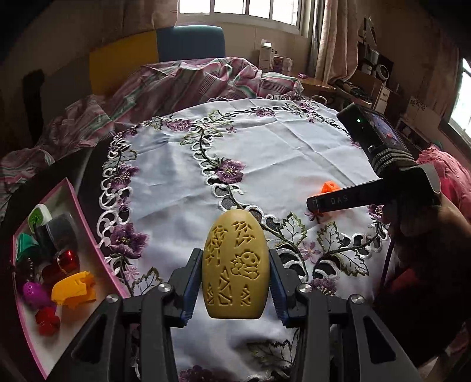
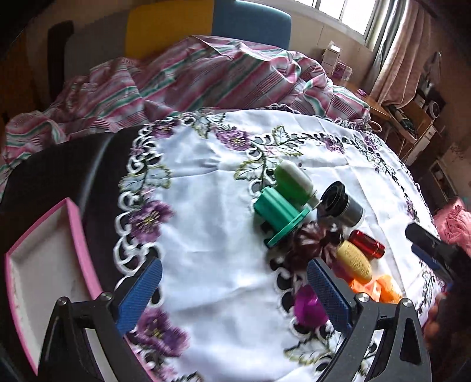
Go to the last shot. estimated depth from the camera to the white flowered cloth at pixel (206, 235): 0.211 m
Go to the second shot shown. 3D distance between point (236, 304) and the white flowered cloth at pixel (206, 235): 0.088 m
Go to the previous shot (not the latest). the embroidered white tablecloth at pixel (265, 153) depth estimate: 0.336 m
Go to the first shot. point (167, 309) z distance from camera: 0.065 m
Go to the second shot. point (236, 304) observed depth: 0.172 m
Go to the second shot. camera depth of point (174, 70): 0.430 m
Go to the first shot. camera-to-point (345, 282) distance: 0.171 m
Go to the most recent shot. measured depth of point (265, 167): 0.285 m
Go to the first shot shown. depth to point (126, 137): 0.364 m
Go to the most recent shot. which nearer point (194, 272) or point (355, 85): Point (194, 272)
